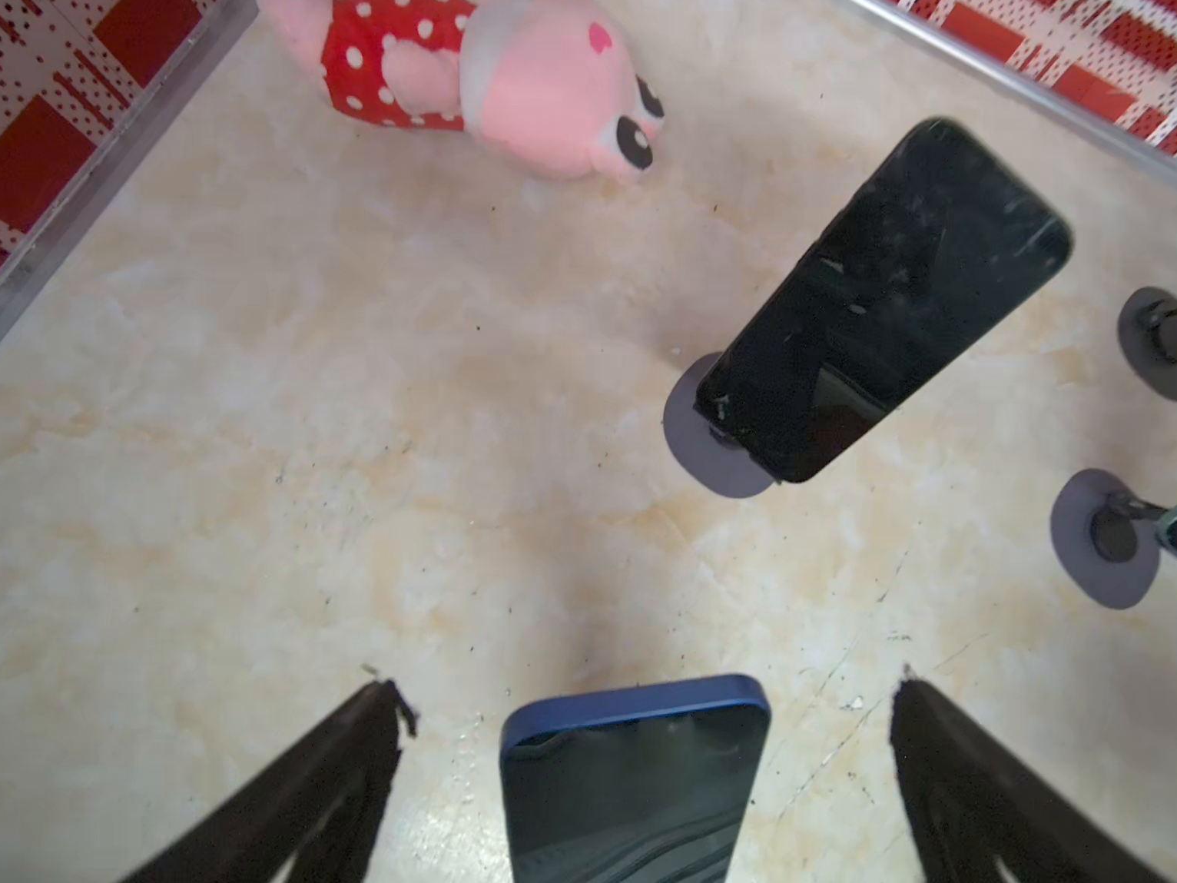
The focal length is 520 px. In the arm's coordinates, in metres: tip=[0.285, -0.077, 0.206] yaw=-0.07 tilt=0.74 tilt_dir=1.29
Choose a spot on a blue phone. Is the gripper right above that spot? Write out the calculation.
Blue phone: pixel (631, 785)
Spot straight below the gripper: (568, 614)
Error right in the picture ≈ 0.008 m
Error up in the picture ≈ -0.030 m
Picture right, in the arm's axes = (cos(yaw), sin(yaw)) = (cos(-0.07), sin(-0.07)) = (0.998, -0.070)
Picture up, in the arm's axes = (-sin(yaw), cos(yaw)) = (0.070, 0.998)
Move = error right · picture right + error up · picture up = 0.008 · (0.998, -0.070) + (-0.030) · (0.070, 0.998) = (0.006, -0.030) m
New position = tip + move = (0.285, -0.077) + (0.006, -0.030) = (0.291, -0.107) m
Distance to move = √(0.006² + (-0.030)²) = 0.031 m
Lined up (within 0.02 m)? 0.031 ≥ 0.02, so no
